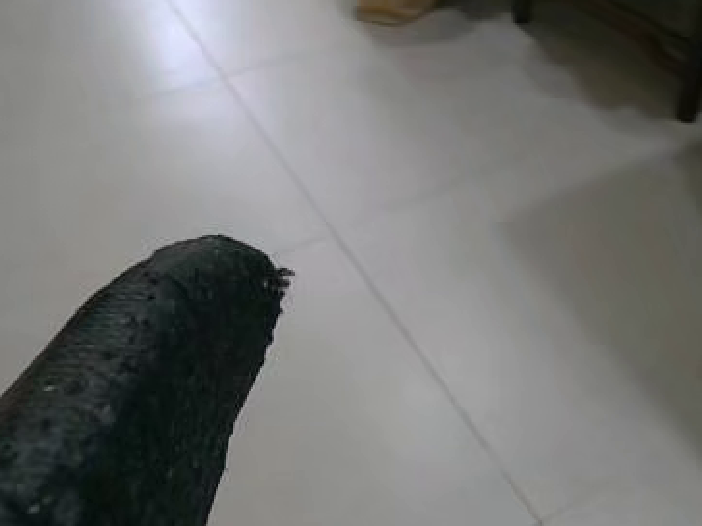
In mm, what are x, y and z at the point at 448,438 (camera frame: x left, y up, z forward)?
(-124, -219, 1006)

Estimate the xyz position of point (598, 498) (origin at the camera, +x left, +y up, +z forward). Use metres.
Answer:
(-0.294, -0.279, 0.934)

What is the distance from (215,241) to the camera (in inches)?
3.96

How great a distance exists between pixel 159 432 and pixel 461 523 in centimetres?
91.9

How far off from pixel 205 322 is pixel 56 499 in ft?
0.09

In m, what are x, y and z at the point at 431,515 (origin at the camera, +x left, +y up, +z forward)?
(-0.096, -0.293, 0.947)

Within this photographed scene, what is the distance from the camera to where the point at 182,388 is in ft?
0.26

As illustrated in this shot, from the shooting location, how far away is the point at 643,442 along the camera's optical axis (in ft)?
3.19

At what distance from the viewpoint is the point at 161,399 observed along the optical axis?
7.5 centimetres

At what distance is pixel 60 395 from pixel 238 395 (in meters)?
0.03

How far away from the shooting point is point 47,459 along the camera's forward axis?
0.06 meters

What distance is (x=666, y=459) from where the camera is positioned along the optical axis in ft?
3.14

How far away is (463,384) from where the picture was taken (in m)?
1.05

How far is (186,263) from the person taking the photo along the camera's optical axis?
3.52 inches

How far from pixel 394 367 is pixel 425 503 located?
19.5cm

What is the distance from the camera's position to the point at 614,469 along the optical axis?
0.95m

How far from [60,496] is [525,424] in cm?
99.3
